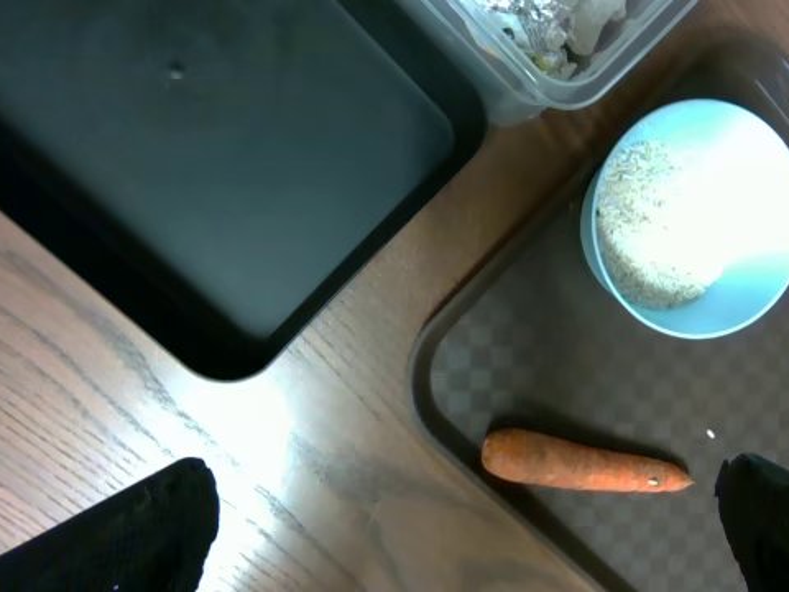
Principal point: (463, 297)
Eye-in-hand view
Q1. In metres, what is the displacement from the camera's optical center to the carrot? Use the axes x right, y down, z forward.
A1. (0.034, 0.084, 0.280)

